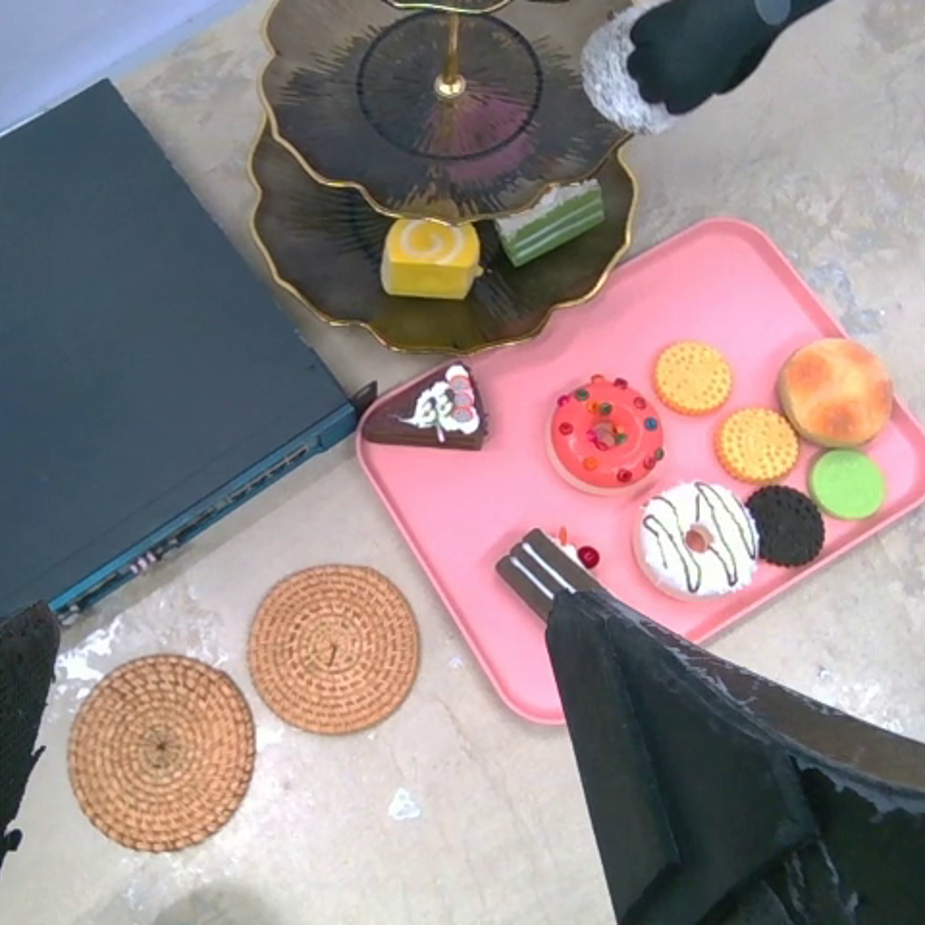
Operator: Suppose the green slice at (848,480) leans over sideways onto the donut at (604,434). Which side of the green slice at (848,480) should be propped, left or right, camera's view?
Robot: left
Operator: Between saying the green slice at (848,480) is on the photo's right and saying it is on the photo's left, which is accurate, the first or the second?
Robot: the first
